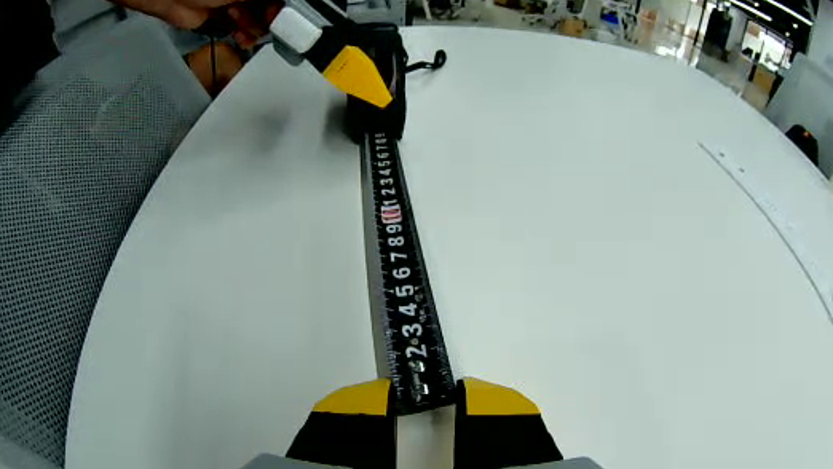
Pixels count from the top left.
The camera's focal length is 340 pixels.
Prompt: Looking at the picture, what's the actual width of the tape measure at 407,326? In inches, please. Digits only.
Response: 1

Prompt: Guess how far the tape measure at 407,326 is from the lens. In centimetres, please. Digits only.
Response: 13

